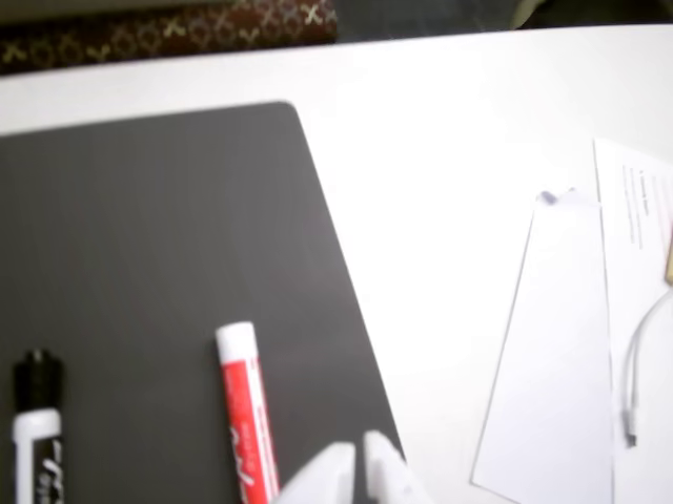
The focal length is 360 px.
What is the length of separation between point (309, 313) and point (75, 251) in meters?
0.133

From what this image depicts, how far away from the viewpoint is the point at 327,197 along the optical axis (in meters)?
0.228

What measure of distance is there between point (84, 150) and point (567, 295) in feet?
1.011

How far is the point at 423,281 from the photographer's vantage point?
8.62 inches

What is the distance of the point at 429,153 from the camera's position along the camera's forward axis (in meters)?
0.246

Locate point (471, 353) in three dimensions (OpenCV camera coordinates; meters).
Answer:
(0.078, 0.055, 0.209)

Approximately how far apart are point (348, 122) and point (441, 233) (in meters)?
0.097

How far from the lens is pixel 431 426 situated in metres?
0.195

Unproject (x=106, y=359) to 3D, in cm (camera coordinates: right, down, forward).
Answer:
(-11.5, 5.2, 18.5)

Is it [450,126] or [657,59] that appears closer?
[450,126]

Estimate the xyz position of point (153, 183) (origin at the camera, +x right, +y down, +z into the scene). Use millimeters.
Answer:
(-109, -45, 221)

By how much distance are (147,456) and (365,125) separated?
0.743 feet

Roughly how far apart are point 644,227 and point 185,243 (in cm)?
30.3

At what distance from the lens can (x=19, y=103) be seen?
228 millimetres

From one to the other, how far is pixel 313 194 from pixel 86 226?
13.1cm

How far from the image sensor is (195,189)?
0.223 meters

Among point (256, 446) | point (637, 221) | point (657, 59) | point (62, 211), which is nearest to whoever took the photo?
point (256, 446)

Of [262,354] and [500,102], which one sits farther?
[500,102]

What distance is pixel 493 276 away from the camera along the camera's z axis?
0.225 metres

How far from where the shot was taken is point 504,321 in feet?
0.712

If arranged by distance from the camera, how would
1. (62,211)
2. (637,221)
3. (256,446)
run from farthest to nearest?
(637,221)
(62,211)
(256,446)

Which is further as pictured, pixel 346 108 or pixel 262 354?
pixel 346 108

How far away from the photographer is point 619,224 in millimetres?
249
